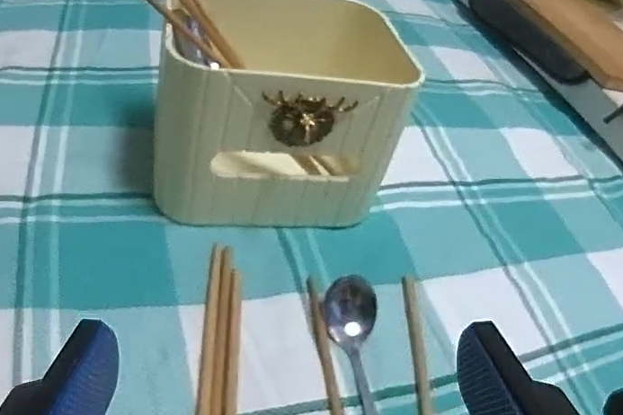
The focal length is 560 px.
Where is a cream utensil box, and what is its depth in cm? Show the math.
Pixel: (290, 138)
Edges: (157, 98), (405, 123)
Span in the image = sqrt((405 - 157)^2 + (123 - 98)^2) = 249 px
True span: about 15.4 cm
Distance = focal length * true span / span in the image = 560 * 15.4 / 249 = 34.6 cm
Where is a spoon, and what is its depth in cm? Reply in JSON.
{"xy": [351, 304], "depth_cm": 32.6}
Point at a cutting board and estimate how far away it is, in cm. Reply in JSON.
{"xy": [575, 21], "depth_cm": 69.5}
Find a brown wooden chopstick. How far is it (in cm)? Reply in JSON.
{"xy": [411, 285], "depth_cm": 36.9}
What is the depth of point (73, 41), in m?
0.524
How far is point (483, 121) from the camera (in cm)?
56.0
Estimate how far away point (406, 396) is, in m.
0.304
